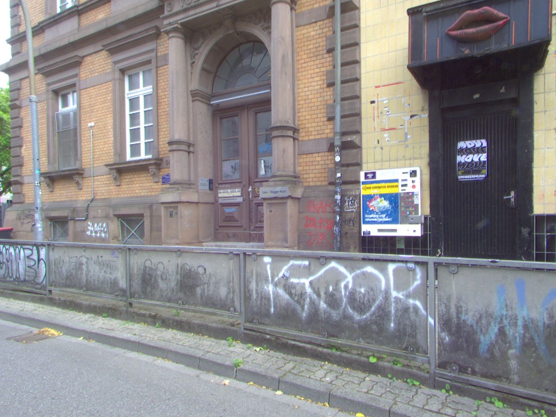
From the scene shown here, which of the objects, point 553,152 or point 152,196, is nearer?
point 553,152

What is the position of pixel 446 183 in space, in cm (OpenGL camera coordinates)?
(275, 40, -607)

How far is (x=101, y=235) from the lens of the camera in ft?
31.8

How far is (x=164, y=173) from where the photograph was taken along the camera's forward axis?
8.90 m

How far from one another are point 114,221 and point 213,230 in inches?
108

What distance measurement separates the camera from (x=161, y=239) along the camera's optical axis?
8.60m

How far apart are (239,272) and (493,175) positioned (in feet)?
13.9

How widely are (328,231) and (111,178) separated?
20.7 ft

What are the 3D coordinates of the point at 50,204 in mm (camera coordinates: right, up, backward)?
(-6712, 123, -11008)

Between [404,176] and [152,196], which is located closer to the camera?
[404,176]

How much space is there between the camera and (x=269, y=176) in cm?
816

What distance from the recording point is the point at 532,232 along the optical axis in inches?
209

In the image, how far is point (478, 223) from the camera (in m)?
5.82

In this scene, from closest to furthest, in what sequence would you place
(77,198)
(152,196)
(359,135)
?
(359,135) → (152,196) → (77,198)

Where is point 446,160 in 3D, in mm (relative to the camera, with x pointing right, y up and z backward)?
(2753, 747, -6065)

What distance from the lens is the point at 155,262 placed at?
5.03 metres

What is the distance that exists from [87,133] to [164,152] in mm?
2975

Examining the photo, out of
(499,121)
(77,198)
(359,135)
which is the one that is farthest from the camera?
(77,198)

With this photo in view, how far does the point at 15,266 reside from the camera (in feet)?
22.6

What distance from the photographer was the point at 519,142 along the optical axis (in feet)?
18.3

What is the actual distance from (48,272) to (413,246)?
6.13 metres

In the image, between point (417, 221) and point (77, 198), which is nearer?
point (417, 221)

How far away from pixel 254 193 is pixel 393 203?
340 cm
